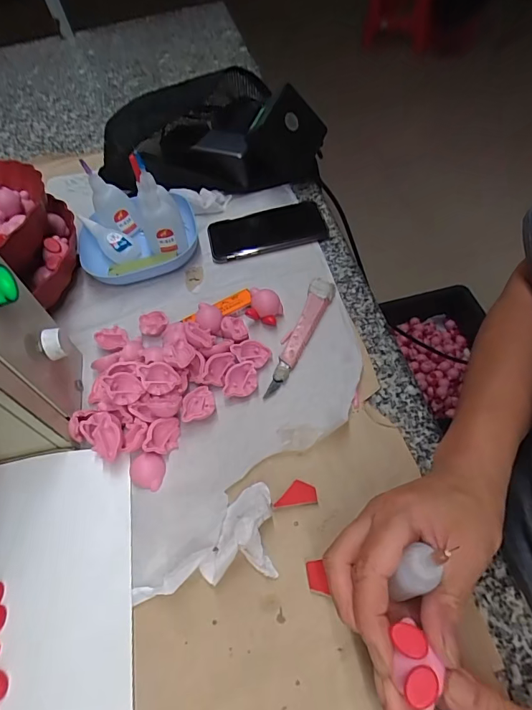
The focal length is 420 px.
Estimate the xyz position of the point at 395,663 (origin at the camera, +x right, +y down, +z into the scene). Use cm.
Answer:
(6.3, 15.0, 20.1)

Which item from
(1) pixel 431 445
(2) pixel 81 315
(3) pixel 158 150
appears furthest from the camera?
(3) pixel 158 150

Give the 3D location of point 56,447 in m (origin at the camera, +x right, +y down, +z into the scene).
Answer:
(-0.178, 0.079, 0.352)

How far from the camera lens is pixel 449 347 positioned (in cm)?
116.2

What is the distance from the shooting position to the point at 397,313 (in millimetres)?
1204

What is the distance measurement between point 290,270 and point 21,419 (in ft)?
0.961

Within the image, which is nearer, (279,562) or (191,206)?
(279,562)

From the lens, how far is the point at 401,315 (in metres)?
1.209

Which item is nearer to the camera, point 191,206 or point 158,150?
point 191,206

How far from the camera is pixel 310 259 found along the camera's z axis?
46.9 centimetres

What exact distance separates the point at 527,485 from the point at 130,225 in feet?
1.640

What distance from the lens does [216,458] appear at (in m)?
0.346

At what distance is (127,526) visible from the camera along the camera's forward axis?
0.329 meters

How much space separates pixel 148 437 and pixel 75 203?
44.0cm

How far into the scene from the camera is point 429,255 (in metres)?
1.085

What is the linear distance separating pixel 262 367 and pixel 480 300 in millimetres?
1077

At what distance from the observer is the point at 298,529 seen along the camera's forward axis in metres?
0.312

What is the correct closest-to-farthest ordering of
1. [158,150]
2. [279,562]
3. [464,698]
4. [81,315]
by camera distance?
[464,698] < [279,562] < [81,315] < [158,150]

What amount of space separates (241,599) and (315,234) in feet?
1.227

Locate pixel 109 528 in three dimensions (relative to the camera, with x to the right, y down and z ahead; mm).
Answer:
(-123, 136, 326)

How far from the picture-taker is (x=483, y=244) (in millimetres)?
1120

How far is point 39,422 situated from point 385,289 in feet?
3.222

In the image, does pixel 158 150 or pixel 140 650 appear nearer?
pixel 140 650
